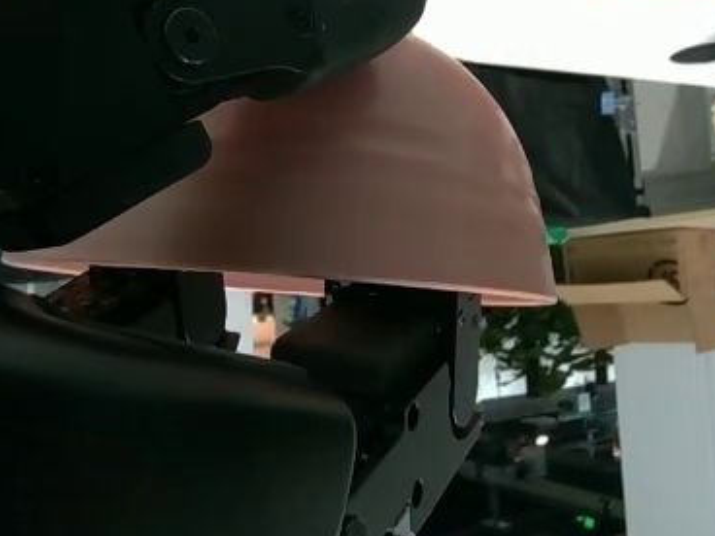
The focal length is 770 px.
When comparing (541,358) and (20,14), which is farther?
(541,358)

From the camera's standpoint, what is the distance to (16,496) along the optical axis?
0.062 meters

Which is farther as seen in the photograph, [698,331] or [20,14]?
[698,331]

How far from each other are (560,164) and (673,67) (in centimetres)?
34.5

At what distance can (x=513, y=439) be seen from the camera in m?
5.190

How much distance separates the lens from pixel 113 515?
0.220 ft

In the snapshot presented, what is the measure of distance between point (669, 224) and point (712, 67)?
1275mm

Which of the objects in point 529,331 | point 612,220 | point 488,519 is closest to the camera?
point 612,220

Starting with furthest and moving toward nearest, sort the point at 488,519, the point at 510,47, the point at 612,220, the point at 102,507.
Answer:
the point at 488,519 → the point at 612,220 → the point at 510,47 → the point at 102,507

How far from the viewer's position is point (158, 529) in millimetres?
70

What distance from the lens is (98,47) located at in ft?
0.260

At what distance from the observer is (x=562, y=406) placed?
203.25 inches

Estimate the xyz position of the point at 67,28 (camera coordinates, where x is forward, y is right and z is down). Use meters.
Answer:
(0.077, -0.030, -0.025)

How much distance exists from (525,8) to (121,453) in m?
0.494

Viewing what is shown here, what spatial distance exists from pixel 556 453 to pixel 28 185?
5310 mm

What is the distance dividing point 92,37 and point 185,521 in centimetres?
4.9

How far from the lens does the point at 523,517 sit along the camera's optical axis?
495.2cm

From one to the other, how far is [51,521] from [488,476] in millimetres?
5258

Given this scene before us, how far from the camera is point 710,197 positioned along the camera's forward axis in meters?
1.784

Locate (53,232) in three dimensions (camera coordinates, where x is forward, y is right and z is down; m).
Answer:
(0.081, -0.032, -0.004)

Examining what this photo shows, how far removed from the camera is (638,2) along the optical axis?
1.613 feet

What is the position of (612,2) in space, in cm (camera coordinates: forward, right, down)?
(49.1, 17.0, -17.6)
